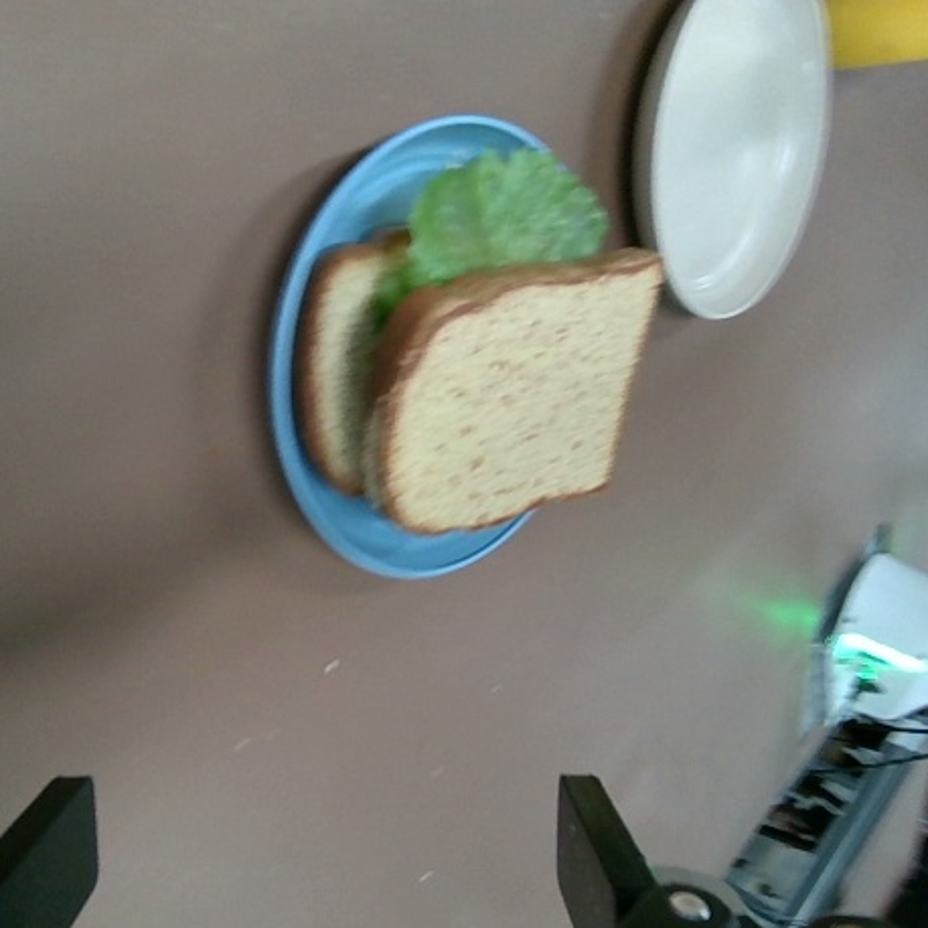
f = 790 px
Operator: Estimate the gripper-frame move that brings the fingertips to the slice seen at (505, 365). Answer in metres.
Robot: right: 0.060 meters; up: 0.100 meters; forward: 0.155 meters
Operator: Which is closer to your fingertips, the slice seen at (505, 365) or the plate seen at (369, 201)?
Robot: the slice
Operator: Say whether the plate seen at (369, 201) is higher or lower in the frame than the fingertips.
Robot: higher
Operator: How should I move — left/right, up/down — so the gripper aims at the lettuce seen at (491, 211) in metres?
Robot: right: 0.054 meters; up: 0.161 meters
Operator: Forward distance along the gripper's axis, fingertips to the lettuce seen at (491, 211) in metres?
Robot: 0.162 meters
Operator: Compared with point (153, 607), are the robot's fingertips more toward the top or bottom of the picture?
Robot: bottom
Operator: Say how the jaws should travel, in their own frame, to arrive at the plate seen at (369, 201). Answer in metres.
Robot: right: 0.006 meters; up: 0.165 meters; forward: 0.161 meters
